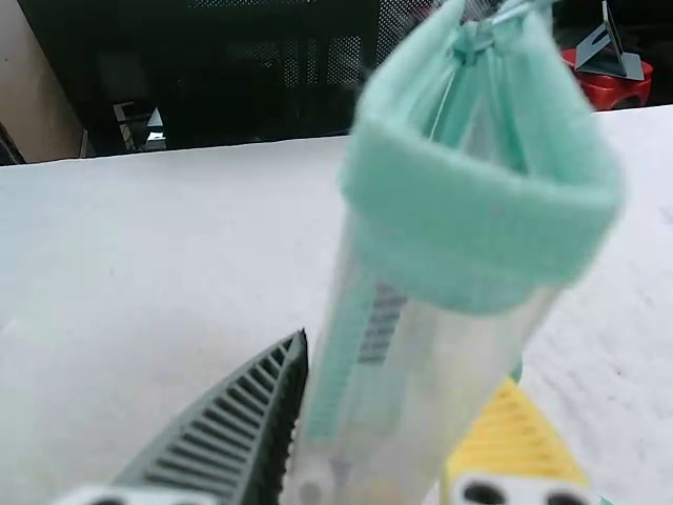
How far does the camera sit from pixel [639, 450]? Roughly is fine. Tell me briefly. Roughly 10 in.
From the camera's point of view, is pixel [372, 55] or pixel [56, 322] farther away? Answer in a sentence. Pixel [372, 55] is further away.
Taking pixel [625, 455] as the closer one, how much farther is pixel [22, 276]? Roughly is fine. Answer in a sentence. The gap is 4 in.
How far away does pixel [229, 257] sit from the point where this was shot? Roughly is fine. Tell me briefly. About 14 in.
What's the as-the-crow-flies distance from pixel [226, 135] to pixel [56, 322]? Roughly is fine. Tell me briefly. Around 15 in, point to point.
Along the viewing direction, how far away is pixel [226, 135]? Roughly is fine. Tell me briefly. About 25 in.
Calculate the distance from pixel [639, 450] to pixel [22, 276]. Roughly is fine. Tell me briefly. Looks like 16 in.
